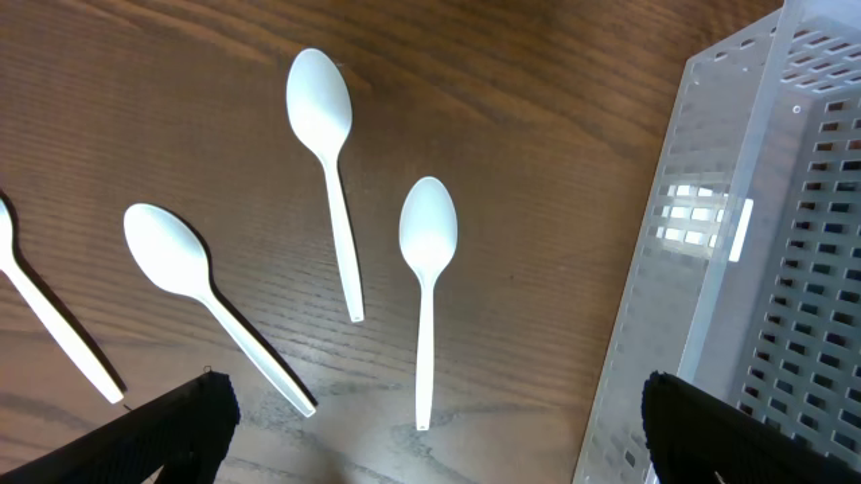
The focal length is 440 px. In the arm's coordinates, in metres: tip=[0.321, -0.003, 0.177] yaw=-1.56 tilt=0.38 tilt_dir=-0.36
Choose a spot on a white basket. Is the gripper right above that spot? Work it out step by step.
White basket: at (745, 324)
Spot straight below the gripper: (389, 265)
Gap right in the picture ≈ 0.260 m
Gap up in the picture ≈ -0.046 m
Picture right, in the arm's axes = (cos(yaw), sin(yaw)) = (cos(-1.56), sin(-1.56)) = (0.011, -1.000)
Picture up, in the arm's axes = (-sin(yaw), cos(yaw)) = (1.000, 0.011)
Move = gap right × picture right + gap up × picture up = 0.260 × (0.011, -1.000) + (-0.046) × (1.000, 0.011) = (-0.043, -0.261) m
Target = tip + move = (0.321, -0.003) + (-0.043, -0.261) = (0.278, -0.264) m
Length of the move = √((-0.043)² + (-0.261)²) = 0.265 m
Lined up (within 0.02 m)? 0.265 ≥ 0.02, so no
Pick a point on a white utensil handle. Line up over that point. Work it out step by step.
White utensil handle: at (58, 327)
Spot straight below the gripper: (389, 265)
Gap right in the picture ≈ -0.198 m
Gap up in the picture ≈ -0.036 m
Picture right, in the arm's axes = (cos(yaw), sin(yaw)) = (cos(-1.56), sin(-1.56)) = (0.011, -1.000)
Picture up, in the arm's axes = (-sin(yaw), cos(yaw)) = (1.000, 0.011)
Move = gap right × picture right + gap up × picture up = -0.198 × (0.011, -1.000) + (-0.036) × (1.000, 0.011) = (-0.038, 0.198) m
Target = tip + move = (0.321, -0.003) + (-0.038, 0.198) = (0.283, 0.195) m
Length of the move = √((-0.038)² + 0.198²) = 0.202 m
Lined up before the move (within 0.02 m)? 0.202 ≥ 0.02, so no
